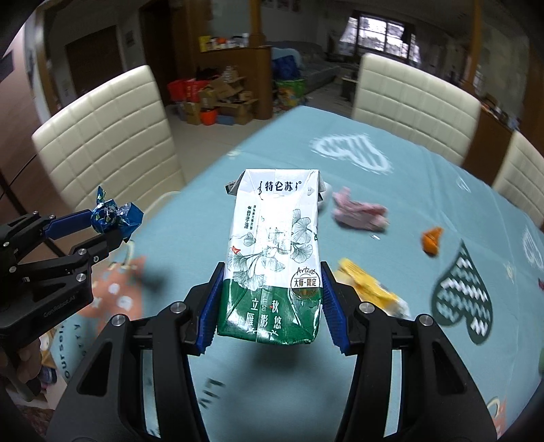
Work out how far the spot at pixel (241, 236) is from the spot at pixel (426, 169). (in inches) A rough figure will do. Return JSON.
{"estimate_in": 18}
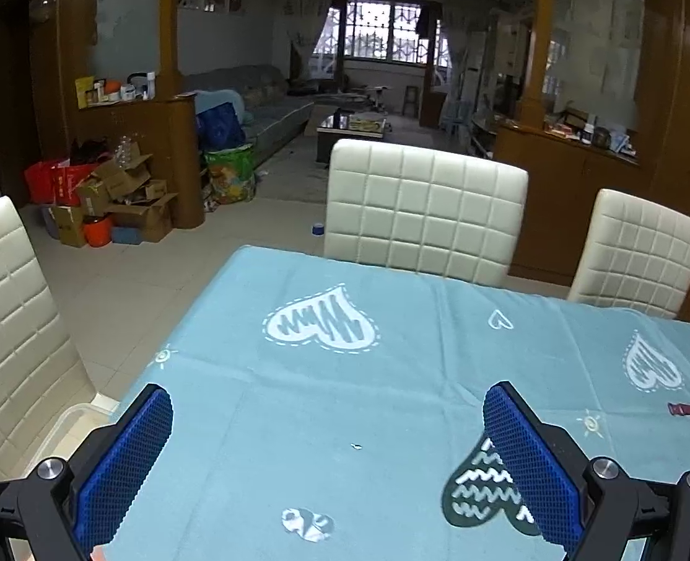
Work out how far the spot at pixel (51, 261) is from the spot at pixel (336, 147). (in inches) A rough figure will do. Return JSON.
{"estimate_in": 88}
